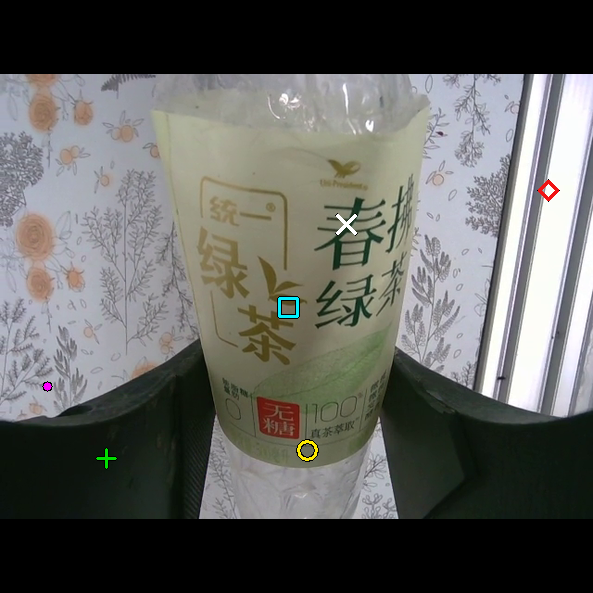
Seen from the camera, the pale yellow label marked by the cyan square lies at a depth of 7.5 centimeters.
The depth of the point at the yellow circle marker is 10.8 centimeters.
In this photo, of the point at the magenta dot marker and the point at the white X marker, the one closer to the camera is the point at the white X marker.
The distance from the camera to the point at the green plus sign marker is 6.3 centimeters.
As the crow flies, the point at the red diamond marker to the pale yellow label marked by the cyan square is 24.7 centimeters.
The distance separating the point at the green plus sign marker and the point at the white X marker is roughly 5.9 centimeters.
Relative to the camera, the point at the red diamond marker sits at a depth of 23.8 centimeters.
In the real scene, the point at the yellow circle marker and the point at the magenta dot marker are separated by 33.1 centimeters, point to point.
